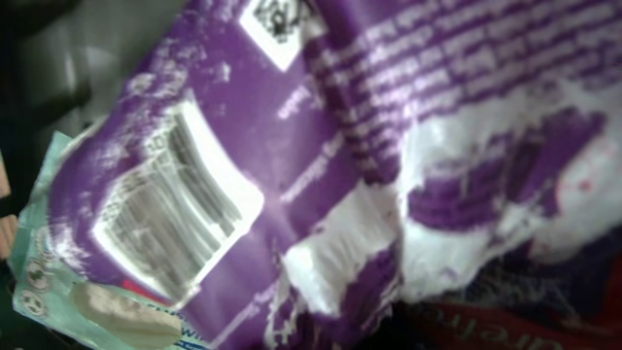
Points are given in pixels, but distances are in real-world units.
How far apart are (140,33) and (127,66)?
0.044 feet

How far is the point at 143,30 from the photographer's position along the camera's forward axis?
10.8 centimetres

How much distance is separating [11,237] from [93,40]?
93mm

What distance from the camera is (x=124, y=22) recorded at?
0.108 metres

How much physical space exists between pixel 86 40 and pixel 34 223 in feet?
0.245

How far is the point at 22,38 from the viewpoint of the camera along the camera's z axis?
0.117 meters

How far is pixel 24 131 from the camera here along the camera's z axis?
0.419ft

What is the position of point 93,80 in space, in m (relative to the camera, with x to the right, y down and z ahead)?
(-0.084, -0.036, 0.119)

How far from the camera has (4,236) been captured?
0.134 m

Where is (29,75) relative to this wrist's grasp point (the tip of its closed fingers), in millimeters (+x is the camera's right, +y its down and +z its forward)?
(-110, -73, 27)

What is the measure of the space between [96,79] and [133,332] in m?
0.100

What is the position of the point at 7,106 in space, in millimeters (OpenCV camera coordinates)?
(-120, -27, 123)

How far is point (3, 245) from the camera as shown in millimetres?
135

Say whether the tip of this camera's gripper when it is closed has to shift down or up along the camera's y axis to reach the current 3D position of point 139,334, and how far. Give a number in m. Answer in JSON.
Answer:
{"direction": "down", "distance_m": 0.030}

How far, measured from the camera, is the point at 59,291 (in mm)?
123

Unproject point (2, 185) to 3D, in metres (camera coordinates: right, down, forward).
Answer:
(-0.128, 0.004, 0.128)

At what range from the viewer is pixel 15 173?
0.130m

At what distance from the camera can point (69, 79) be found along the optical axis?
12.0 cm
